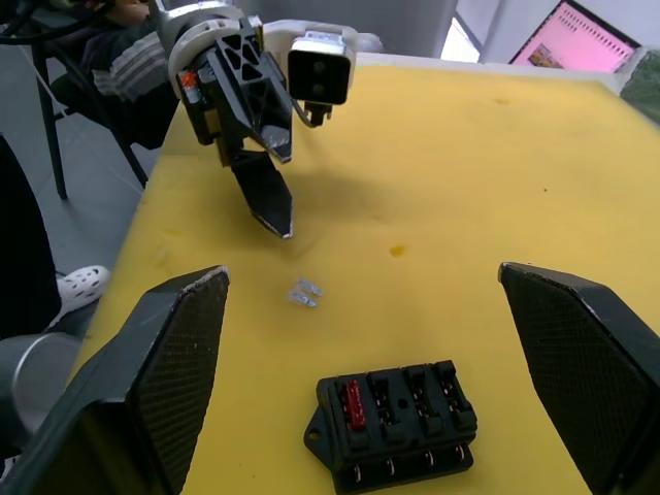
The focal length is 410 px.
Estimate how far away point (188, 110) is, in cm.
23.7
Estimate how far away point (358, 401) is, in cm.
16.9
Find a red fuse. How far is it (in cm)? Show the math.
Position in the image: (356, 411)
Opposite edges: (354, 380), (357, 430)
Apparent size = √((357 − 354)² + (430 − 380)²) = 50 px
Actual size ≈ 2.0 cm
Depth = focal length × actual size / apparent size = 410 × 2.0 / 50 = 16.4 cm
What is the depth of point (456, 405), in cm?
18.0
